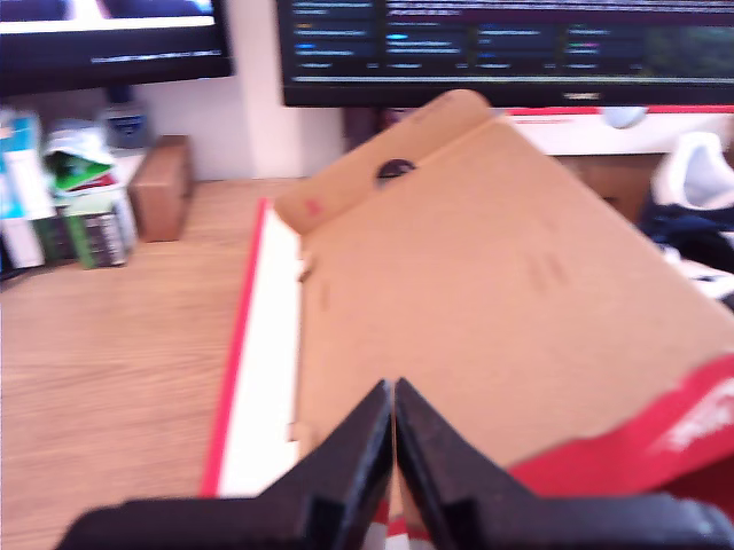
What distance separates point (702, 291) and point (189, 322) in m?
0.32

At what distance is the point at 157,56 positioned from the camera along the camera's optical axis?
477 millimetres

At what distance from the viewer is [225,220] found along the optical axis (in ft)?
1.71

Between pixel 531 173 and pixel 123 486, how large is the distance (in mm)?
290

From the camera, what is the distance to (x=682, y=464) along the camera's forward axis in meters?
0.16

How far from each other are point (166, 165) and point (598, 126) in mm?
390

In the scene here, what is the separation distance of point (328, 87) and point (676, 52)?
0.32 meters

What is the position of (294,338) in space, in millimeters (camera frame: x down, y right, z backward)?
(33, -53, -322)

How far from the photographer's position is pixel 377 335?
293 millimetres

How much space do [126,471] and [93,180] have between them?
0.927 feet

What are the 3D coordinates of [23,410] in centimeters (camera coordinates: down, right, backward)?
(7.2, -20.5, -30.0)

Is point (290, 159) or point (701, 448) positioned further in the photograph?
point (290, 159)

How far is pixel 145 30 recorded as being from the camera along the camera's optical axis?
462mm

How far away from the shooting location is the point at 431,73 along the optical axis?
0.48 meters

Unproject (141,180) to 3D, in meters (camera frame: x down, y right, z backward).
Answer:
(-0.093, -0.209, -0.457)

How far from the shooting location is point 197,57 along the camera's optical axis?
498mm

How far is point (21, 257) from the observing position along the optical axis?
0.41 meters

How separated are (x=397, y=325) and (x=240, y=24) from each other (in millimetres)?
408

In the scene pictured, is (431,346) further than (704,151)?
No

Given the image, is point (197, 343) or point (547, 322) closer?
point (547, 322)

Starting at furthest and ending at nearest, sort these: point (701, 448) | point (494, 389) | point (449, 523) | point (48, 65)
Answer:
point (48, 65) → point (494, 389) → point (701, 448) → point (449, 523)

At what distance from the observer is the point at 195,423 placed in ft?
0.97

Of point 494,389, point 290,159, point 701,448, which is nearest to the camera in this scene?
point 701,448
